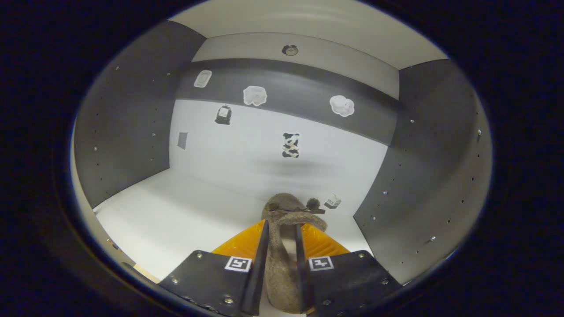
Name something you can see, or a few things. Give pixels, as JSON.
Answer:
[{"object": "brown shoe", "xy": [282, 273]}]

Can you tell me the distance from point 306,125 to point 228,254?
235 mm

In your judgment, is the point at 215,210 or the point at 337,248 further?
the point at 215,210

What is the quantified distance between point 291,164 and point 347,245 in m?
0.213

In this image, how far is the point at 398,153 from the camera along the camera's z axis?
196 mm

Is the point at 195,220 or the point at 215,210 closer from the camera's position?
the point at 195,220

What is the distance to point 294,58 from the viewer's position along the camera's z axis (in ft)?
0.656

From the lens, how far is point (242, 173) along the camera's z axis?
273mm

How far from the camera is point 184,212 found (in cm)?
18.3

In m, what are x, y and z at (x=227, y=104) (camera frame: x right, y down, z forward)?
(-0.104, -0.122, 0.234)

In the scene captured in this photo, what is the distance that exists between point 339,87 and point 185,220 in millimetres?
372

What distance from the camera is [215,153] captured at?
0.869 ft

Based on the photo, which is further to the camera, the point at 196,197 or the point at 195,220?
the point at 196,197

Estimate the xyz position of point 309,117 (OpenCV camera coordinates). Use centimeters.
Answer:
(4.9, -8.7, 23.5)

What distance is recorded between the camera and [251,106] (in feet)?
0.768

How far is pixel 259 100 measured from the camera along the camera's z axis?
23.0 cm

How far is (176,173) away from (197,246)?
22.7 cm

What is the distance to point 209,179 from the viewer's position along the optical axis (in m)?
0.283
